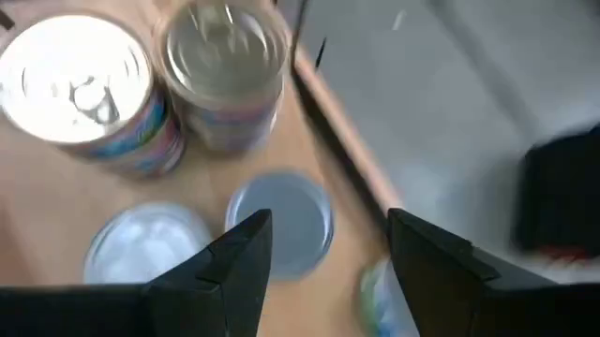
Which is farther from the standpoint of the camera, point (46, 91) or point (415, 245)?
point (46, 91)

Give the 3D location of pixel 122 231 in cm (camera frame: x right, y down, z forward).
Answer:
(-13.3, 4.5, 22.0)

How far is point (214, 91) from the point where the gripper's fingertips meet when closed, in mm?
130

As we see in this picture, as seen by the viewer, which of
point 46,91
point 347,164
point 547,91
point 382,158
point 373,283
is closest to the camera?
point 46,91

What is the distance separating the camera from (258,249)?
0.082 m

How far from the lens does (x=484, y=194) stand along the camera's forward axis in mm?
1397

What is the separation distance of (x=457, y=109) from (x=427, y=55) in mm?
323

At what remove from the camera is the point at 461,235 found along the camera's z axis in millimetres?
1318

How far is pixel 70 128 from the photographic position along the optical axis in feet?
0.569

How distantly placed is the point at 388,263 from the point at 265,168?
0.169m

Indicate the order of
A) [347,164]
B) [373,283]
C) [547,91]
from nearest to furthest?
[373,283] < [347,164] < [547,91]

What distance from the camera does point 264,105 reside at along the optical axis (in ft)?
0.683

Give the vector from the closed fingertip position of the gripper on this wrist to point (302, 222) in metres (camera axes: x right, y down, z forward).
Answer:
(-0.013, 0.019, 0.107)

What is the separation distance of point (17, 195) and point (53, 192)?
32 millimetres

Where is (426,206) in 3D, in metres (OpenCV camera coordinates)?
(0.525, 0.161, 1.325)

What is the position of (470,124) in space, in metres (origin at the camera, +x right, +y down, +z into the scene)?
(0.808, -0.224, 1.488)

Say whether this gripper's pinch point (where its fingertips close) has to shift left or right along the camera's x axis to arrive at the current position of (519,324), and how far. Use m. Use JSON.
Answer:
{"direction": "right", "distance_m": 0.024}

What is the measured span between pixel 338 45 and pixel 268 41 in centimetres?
137.1

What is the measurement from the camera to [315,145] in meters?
0.367

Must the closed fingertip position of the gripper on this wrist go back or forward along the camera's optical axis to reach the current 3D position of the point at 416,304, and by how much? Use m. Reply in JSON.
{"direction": "back", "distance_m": 0.025}

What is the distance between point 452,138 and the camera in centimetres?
144.7

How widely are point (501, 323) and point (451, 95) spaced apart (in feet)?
5.462

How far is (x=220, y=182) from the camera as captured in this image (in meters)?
0.334

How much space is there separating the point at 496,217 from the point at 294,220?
4.809 feet

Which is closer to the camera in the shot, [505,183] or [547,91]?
[505,183]

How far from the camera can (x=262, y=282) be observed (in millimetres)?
90
